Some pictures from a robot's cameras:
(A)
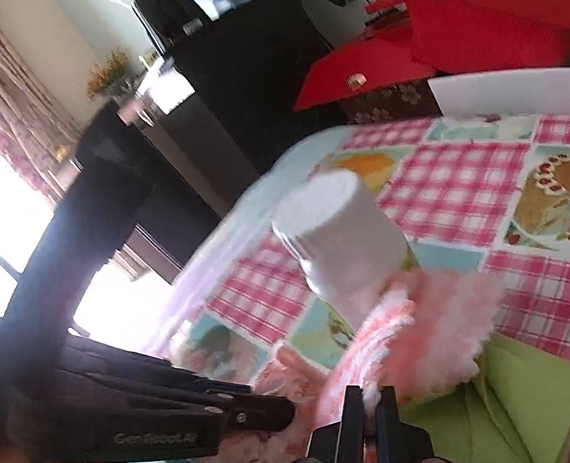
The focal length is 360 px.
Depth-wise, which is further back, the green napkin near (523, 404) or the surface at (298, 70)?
Out of the green napkin near (523, 404) and the surface at (298, 70), the one further from the camera is the surface at (298, 70).
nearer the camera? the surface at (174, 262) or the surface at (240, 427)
In the comparison between the surface at (174, 262) and the surface at (240, 427), the closer to the camera is the surface at (240, 427).
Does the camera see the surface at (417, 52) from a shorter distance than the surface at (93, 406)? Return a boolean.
false
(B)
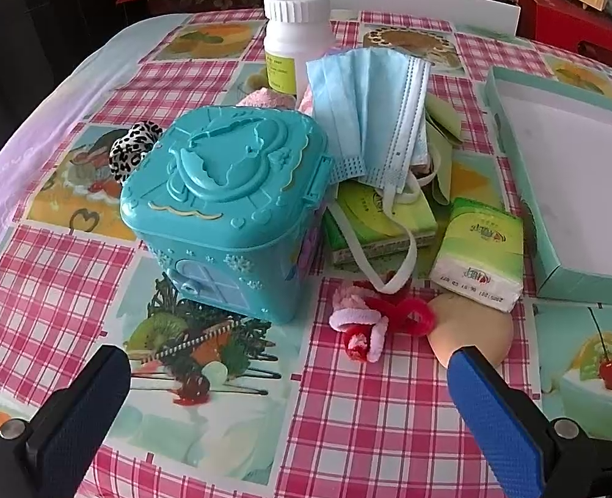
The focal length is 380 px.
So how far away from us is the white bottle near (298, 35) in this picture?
The white bottle near (298, 35) is at a depth of 9.6 inches.
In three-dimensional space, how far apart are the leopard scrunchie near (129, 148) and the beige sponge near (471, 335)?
The leopard scrunchie near (129, 148) and the beige sponge near (471, 335) sit about 9.2 inches from each other.
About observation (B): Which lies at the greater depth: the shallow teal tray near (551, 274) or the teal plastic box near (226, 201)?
Of the shallow teal tray near (551, 274) and the teal plastic box near (226, 201), the one with the larger depth is the shallow teal tray.
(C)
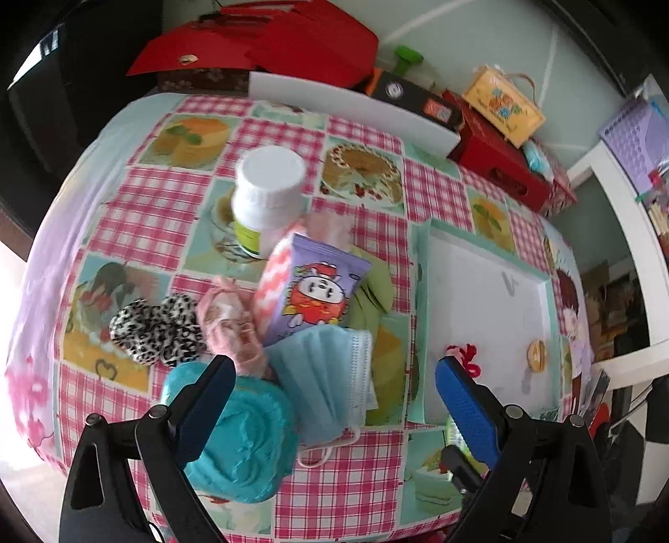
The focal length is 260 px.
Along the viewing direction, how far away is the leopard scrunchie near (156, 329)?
The scene depth at the leopard scrunchie near (156, 329) is 6.6 inches.
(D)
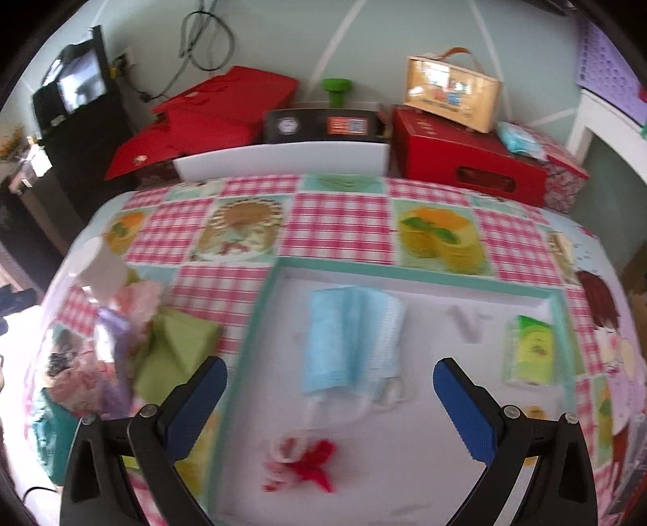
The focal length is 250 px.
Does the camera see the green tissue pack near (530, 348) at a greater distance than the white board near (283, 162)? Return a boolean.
false
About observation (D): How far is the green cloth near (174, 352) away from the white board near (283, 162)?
The direct distance between the green cloth near (174, 352) and the white board near (283, 162) works out to 13.1 inches.
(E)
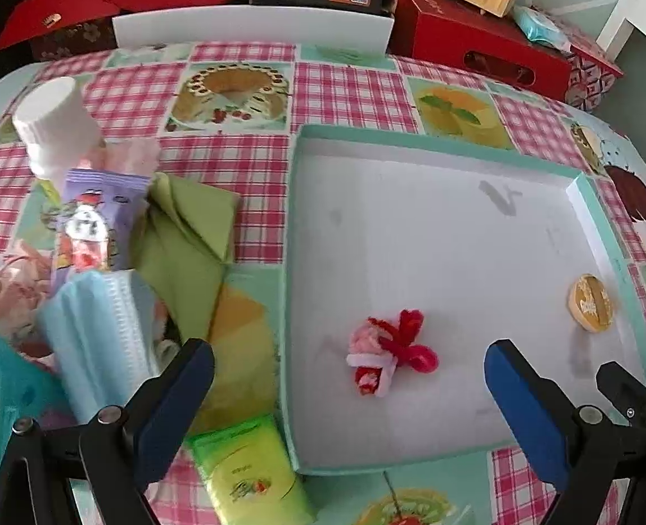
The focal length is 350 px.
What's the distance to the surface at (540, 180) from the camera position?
The surface at (540, 180) is at a depth of 11.3 inches.
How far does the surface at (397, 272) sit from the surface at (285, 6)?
The surface at (285, 6) and the surface at (397, 272) are 14.7 inches apart.
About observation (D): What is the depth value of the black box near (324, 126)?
The scene depth at the black box near (324, 126) is 13.1 inches.
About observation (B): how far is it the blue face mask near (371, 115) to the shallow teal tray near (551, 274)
The blue face mask near (371, 115) and the shallow teal tray near (551, 274) are 5.3 inches apart.
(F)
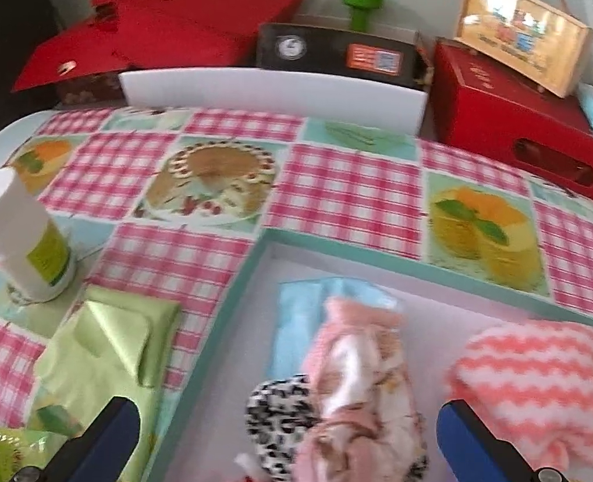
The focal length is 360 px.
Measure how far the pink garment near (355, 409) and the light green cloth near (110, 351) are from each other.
Straight-line distance, the pink garment near (355, 409) to the light green cloth near (110, 351): 6.2 inches.
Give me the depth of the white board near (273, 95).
Measured from the camera, the white board near (273, 95) is 15.9 inches away.
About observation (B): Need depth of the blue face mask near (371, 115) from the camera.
The depth of the blue face mask near (371, 115) is 8.1 inches.
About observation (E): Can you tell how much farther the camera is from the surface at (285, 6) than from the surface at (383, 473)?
The additional distance from the camera to the surface at (285, 6), beyond the surface at (383, 473), is 7.4 inches.
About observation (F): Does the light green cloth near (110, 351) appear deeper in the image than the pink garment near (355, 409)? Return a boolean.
true
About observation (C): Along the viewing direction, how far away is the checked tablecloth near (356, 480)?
The scene depth at the checked tablecloth near (356, 480) is 7.6 inches.
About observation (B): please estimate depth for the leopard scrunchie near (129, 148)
The leopard scrunchie near (129, 148) appears at a camera distance of 8.9 inches.
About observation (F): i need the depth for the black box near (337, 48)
The black box near (337, 48) appears at a camera distance of 14.3 inches.
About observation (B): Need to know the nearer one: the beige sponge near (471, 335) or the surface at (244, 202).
Checking the beige sponge near (471, 335) against the surface at (244, 202), the one with less depth is the surface at (244, 202).
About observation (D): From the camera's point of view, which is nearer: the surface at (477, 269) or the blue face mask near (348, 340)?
Depth-wise, of the surface at (477, 269) and the blue face mask near (348, 340), the nearer is the blue face mask near (348, 340).
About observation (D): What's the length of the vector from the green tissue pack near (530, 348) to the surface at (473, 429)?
Going straight from the green tissue pack near (530, 348) to the surface at (473, 429) covers 6.0 inches.
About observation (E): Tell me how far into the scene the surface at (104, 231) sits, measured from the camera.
The depth of the surface at (104, 231) is 5.9 inches.
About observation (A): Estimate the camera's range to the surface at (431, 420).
The surface at (431, 420) is at a depth of 5.0 inches.
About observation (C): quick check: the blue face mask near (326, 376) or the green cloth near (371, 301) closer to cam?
Of the blue face mask near (326, 376) and the green cloth near (371, 301), the one in front from the camera's view is the blue face mask.
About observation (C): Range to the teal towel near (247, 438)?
The distance between the camera and the teal towel near (247, 438) comes out to 4.5 inches.
